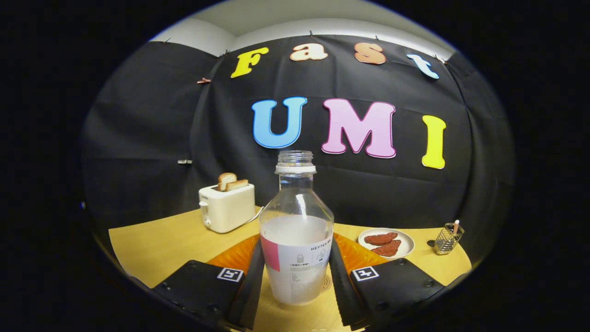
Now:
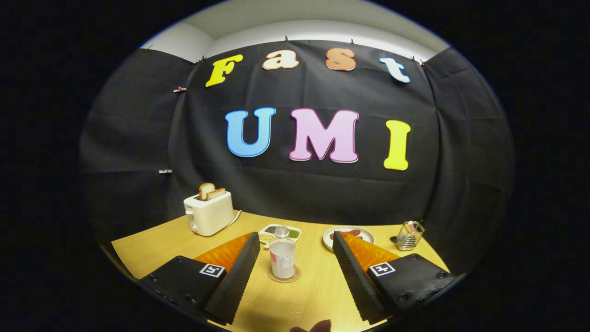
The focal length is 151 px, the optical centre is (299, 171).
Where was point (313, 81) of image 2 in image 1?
[344, 73]
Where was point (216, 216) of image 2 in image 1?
[234, 210]
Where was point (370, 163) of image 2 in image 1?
[408, 160]
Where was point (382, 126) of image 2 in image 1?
[419, 120]
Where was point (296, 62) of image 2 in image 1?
[324, 55]
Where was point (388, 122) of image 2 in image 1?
[424, 117]
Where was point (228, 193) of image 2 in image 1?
[251, 186]
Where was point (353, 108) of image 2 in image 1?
[389, 100]
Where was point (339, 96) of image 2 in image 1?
[373, 88]
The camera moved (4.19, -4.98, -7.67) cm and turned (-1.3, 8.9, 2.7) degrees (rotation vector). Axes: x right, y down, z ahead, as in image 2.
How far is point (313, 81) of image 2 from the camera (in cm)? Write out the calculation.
Same point in image 1: (344, 73)
Lens distortion: too large to triangulate
Depth by eye ≈ 70.3 cm
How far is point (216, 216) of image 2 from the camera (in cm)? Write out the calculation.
Same point in image 1: (234, 210)
Lens distortion: too large to triangulate
Depth by eye ≈ 52.8 cm
